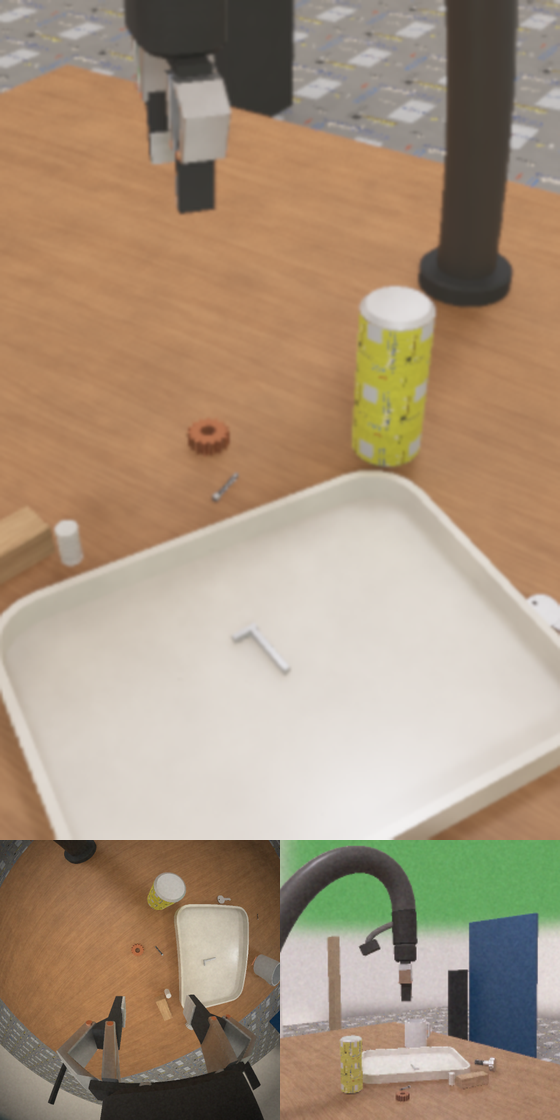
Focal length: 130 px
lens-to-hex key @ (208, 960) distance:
343 mm
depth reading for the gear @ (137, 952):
328 mm
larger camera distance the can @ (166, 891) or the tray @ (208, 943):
the tray
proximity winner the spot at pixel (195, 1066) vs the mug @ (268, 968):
the mug @ (268, 968)
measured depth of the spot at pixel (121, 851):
223 mm
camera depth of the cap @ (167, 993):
362 mm
